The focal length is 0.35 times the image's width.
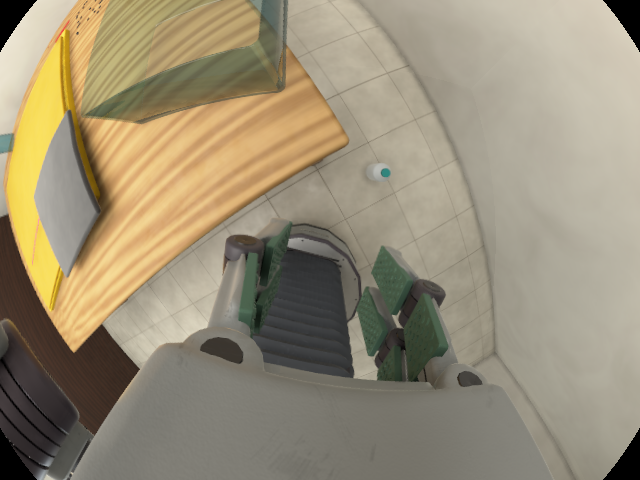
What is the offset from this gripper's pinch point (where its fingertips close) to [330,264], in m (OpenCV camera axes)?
(0.040, 0.079, 0.806)

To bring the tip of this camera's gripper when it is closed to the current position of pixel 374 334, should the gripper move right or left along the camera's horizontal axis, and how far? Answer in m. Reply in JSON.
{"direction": "right", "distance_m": 0.025}

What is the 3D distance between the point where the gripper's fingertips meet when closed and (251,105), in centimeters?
38.3

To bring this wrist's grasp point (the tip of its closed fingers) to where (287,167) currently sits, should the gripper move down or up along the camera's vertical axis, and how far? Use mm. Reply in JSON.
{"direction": "up", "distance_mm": 157}

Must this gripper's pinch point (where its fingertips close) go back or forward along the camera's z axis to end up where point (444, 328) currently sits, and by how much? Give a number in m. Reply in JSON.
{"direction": "back", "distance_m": 0.065}

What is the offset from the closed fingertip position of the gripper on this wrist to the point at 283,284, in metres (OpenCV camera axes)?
(-0.115, 0.111, 0.535)

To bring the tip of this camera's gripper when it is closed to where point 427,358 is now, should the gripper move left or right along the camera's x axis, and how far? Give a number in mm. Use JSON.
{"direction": "right", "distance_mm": 28}

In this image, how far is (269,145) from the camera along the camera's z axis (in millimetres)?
379

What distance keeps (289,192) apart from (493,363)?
7.592ft

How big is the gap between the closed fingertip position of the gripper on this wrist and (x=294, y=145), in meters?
0.323

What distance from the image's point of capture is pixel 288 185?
1124mm

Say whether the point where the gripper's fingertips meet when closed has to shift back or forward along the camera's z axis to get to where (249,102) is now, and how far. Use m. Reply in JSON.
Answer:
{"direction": "forward", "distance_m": 0.226}

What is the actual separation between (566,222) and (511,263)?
1.856 ft

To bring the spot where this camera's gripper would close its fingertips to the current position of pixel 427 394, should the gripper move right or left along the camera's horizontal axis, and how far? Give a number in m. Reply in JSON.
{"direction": "right", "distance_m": 0.017}

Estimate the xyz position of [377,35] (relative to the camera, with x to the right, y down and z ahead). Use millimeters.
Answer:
(318, -1132, 841)

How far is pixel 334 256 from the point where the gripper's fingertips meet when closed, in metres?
0.838

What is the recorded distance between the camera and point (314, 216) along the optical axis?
1172mm

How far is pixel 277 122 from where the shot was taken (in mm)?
366

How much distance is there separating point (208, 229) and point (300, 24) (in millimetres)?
1246

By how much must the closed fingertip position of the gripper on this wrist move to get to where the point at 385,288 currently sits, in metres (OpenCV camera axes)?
(0.030, 0.001, -0.015)
